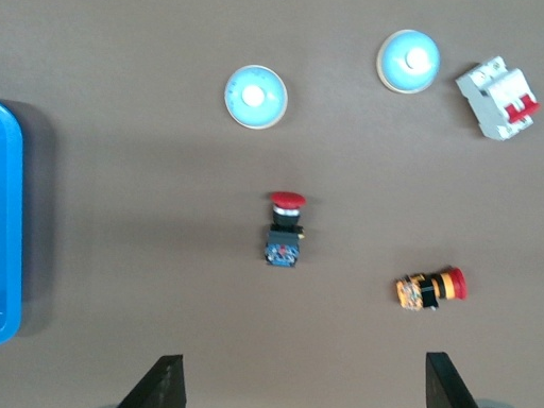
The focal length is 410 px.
how far is the blue tray @ 4,129 in front of gripper along the direction its pointing
(Unit: mm)
Answer: 246 millimetres
To center the blue tray @ 4,129 on the gripper's axis, what sideways and vertical motion is required? (Unit: mm)
Answer: 303 millimetres to the left and 111 millimetres up
